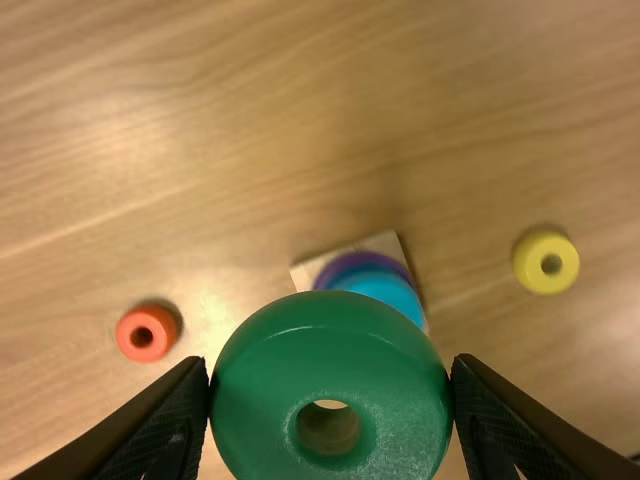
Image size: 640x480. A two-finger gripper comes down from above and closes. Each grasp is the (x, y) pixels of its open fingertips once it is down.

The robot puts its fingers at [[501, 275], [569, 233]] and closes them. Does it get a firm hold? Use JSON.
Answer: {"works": true}

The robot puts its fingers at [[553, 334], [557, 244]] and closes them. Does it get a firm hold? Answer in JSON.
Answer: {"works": false, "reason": "finger_hits_object"}

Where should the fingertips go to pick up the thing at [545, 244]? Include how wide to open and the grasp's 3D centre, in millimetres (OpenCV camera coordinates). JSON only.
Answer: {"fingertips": [[527, 301], [552, 219]], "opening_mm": 69, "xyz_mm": [174, 19, 313]}

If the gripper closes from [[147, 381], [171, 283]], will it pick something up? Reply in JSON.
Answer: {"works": true}

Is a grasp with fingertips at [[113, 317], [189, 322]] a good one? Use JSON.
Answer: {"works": true}

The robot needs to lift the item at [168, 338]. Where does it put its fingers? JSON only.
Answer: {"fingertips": [[122, 300], [179, 360]]}

